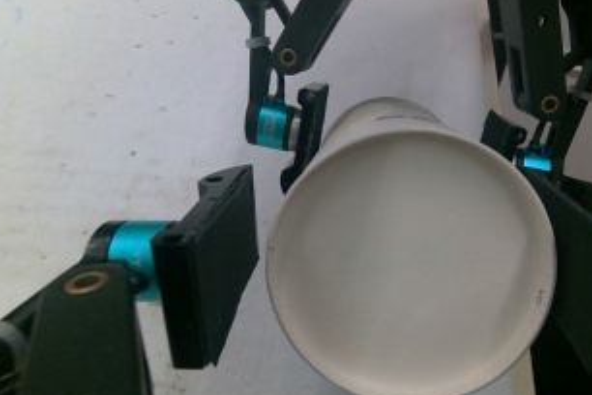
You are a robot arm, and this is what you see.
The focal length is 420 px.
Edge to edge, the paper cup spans 0.053 m.
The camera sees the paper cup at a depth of 0.080 m.
